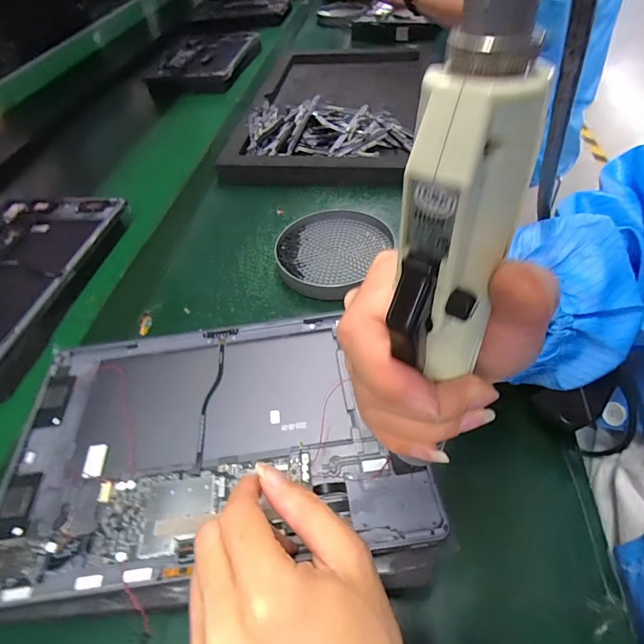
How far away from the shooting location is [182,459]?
249 millimetres

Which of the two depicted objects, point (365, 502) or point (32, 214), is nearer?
point (365, 502)

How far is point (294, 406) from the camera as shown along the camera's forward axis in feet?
0.891

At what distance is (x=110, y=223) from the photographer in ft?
1.396

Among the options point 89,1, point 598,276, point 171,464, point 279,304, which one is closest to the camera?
point 598,276

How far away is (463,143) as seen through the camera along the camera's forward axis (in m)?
0.092

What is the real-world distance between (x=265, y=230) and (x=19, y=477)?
30.5 cm

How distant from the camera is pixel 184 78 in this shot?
0.721 meters

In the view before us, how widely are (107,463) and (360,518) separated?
160mm

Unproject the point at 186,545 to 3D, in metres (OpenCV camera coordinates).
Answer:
(-0.073, 0.121, 0.217)

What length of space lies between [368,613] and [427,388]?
0.097 m

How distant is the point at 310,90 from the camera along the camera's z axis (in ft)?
2.261

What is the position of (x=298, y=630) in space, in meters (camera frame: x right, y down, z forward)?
(-0.008, 0.107, 0.140)

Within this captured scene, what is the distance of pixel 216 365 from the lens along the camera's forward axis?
0.298m

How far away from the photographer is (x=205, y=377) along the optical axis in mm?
291

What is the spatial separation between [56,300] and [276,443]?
0.268 m

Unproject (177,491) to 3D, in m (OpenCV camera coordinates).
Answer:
(-0.085, 0.100, 0.235)

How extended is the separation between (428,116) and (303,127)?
464mm

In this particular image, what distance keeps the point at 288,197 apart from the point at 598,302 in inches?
13.87

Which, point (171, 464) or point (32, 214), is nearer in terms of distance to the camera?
point (171, 464)

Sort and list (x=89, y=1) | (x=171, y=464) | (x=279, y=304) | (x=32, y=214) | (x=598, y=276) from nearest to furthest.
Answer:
(x=598, y=276)
(x=171, y=464)
(x=279, y=304)
(x=32, y=214)
(x=89, y=1)

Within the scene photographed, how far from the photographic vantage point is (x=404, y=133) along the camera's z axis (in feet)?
1.705

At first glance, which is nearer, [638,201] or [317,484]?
[317,484]
